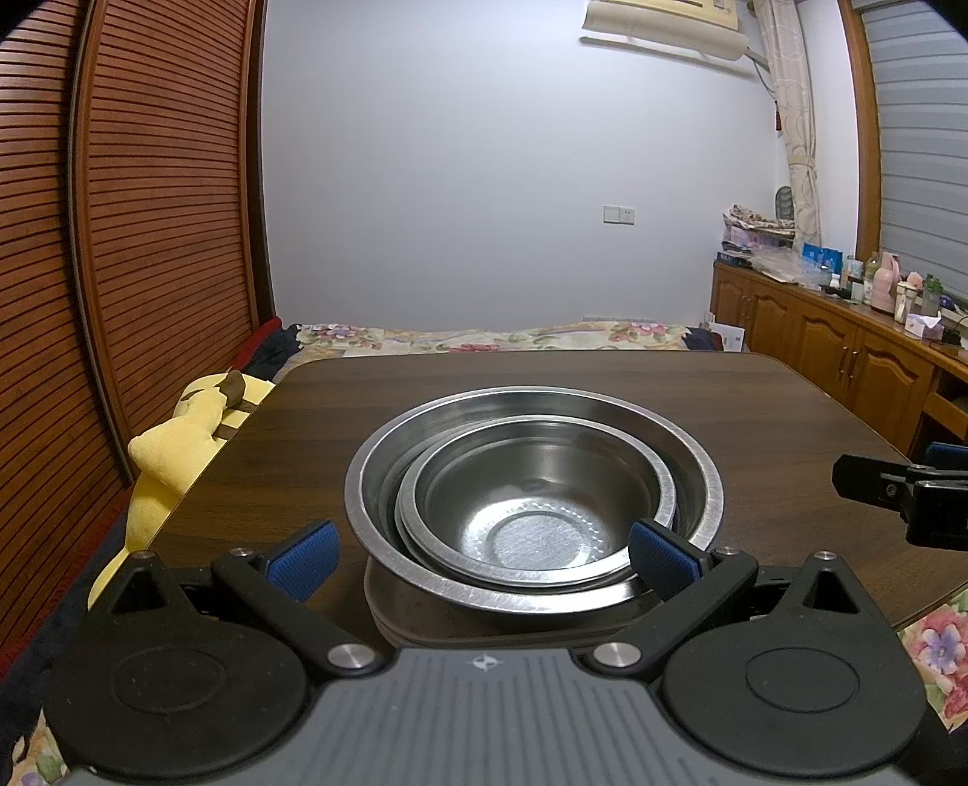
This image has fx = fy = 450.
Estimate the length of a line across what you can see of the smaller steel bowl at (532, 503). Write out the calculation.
Actual size ≈ 13.2 cm
Opposite edges: (397, 503), (675, 503)
Size in the image = 675 - 397 = 278 px
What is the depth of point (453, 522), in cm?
23.9
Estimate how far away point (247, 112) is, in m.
1.004
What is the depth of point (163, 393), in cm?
84.0
